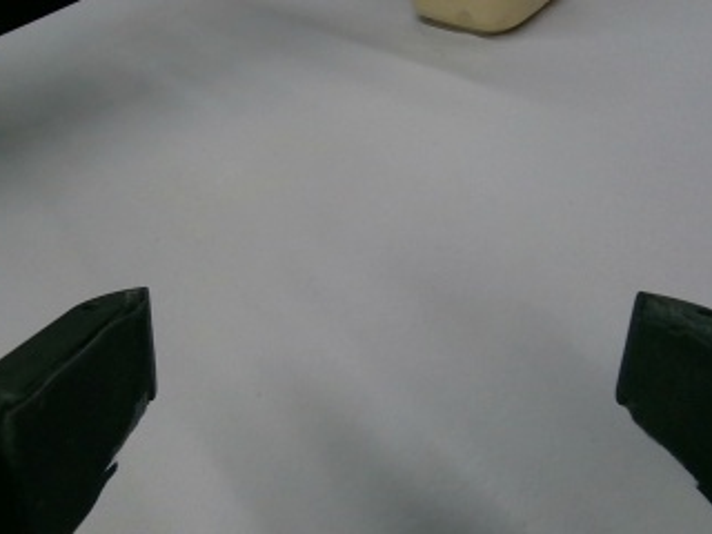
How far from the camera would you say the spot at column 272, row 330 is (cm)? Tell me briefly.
Looks like 18.7 cm.
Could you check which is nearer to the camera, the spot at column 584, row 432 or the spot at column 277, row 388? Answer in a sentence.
I'd say the spot at column 584, row 432.
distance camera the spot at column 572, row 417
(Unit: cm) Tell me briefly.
Roughly 14.8 cm.
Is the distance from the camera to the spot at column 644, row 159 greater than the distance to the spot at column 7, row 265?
no
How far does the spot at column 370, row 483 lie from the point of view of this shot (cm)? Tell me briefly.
Around 14.5 cm.
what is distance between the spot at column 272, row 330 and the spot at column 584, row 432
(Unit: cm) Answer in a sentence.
My estimate is 11.1 cm.
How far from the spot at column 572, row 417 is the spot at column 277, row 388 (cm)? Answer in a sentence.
The distance is about 9.6 cm.
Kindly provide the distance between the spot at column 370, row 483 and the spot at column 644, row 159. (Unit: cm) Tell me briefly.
Looks like 17.4 cm.
